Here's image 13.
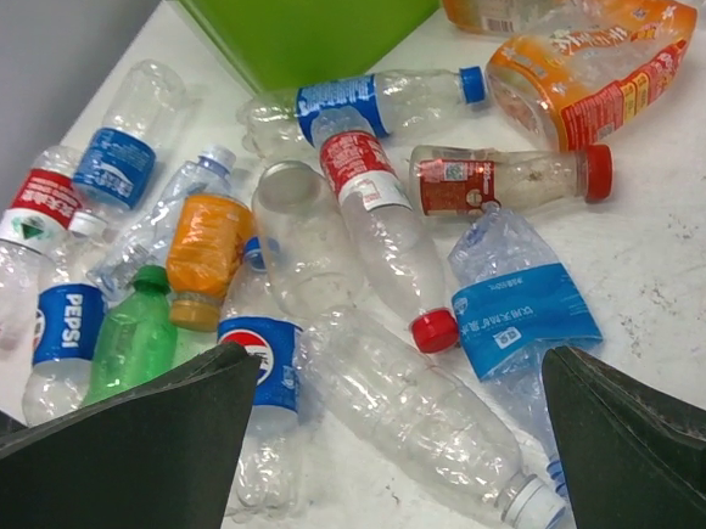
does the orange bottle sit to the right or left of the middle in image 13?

left

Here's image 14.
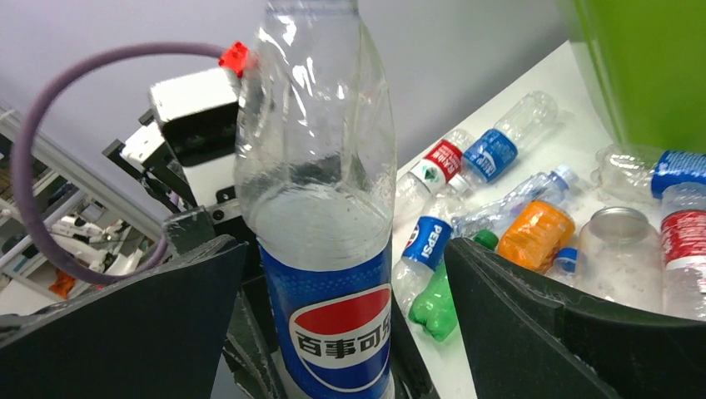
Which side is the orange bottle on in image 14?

right

